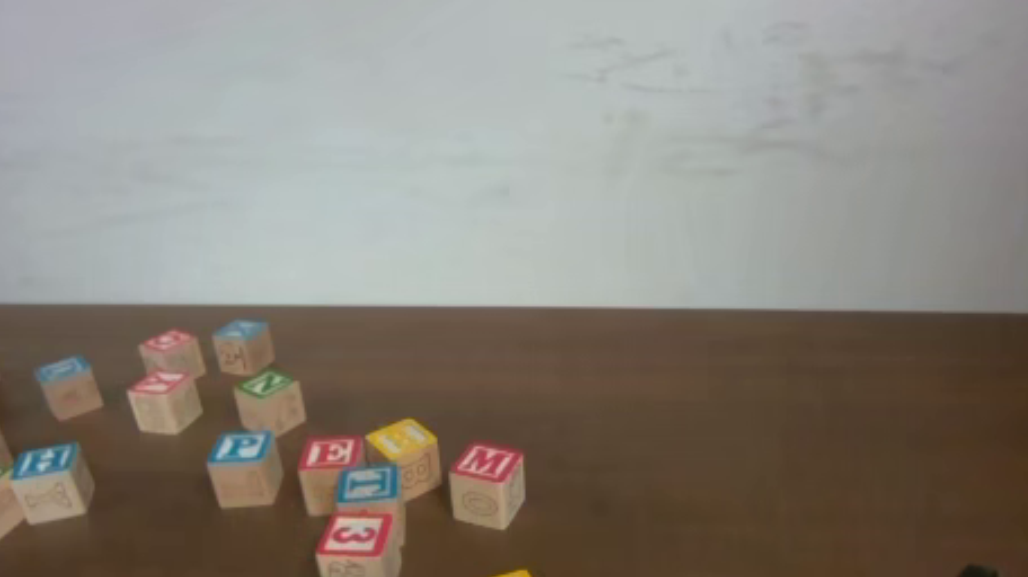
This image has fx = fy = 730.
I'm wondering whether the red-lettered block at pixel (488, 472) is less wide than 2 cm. No
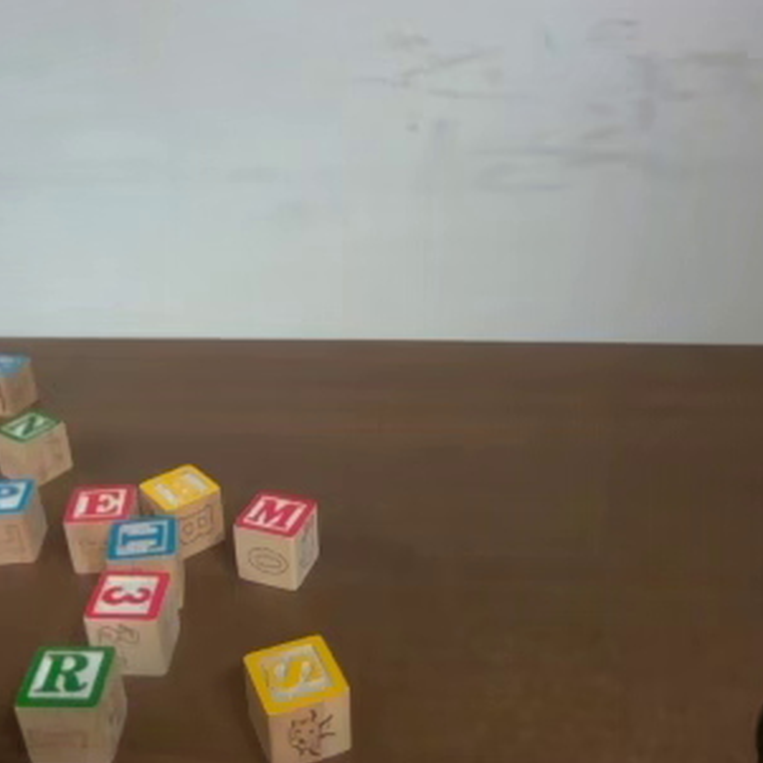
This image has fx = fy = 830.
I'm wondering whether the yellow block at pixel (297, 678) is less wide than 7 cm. Yes
